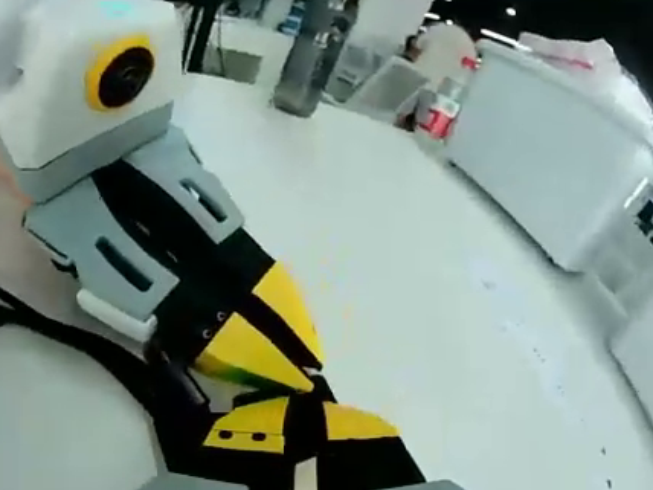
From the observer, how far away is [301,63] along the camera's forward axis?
411 mm

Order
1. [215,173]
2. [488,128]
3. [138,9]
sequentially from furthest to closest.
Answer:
1. [488,128]
2. [215,173]
3. [138,9]

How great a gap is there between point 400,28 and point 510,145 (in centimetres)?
460.1

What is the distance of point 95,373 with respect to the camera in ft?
0.309

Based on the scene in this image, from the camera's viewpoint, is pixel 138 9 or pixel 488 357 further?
pixel 488 357

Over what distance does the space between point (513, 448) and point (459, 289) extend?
0.139m

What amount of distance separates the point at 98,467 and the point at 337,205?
24.9cm

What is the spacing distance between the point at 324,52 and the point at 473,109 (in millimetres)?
332

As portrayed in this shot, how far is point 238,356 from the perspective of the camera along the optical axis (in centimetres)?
10.6

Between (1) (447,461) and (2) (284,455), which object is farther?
(1) (447,461)

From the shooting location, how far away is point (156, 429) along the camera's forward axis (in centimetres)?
9.0

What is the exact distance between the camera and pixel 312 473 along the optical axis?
0.330ft

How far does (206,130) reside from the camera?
11.61 inches

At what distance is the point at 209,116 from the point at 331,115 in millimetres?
264

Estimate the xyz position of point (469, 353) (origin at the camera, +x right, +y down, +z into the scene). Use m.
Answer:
(0.096, 0.073, 0.194)

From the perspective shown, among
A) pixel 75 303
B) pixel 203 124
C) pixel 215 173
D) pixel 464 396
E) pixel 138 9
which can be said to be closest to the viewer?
pixel 138 9

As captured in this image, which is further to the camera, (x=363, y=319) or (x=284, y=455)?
(x=363, y=319)

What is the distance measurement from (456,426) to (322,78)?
44.9 cm

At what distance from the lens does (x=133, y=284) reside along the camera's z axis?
0.319 ft

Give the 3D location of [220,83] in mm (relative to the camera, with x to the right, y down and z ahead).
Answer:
(-171, -266, 461)

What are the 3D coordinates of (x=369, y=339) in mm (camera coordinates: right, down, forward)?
(24, 52, 170)

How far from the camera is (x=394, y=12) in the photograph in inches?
145.93

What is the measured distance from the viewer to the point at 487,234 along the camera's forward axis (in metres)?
0.392
